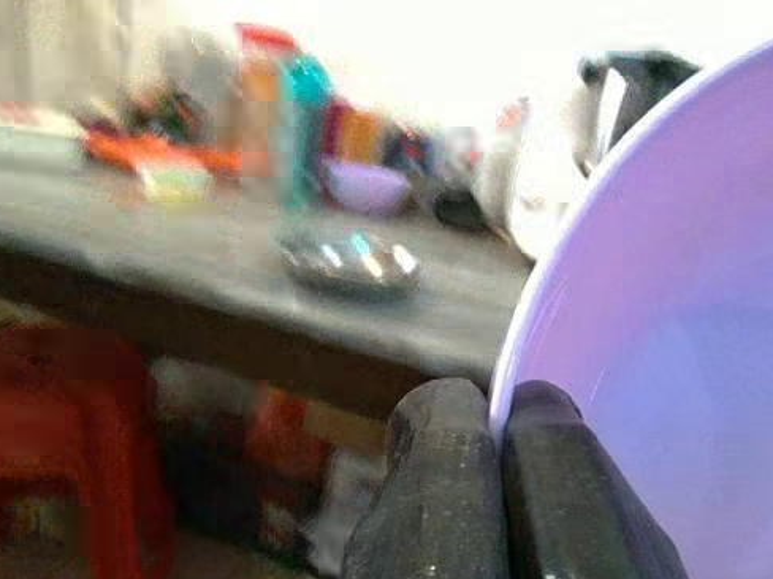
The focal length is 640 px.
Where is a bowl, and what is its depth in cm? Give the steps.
Location: (365, 189)
Edge pixels: (325, 182), (408, 195)
Size in pixels = √((408 − 325)² + (195 − 182)²) = 84 px
Physical size ≈ 13.1 cm
Distance from the camera = focal length × physical size ÷ size in pixels = 640 × 13.1 ÷ 84 = 99.8 cm
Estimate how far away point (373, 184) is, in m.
0.976
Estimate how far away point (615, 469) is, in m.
0.071
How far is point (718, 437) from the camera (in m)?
0.129
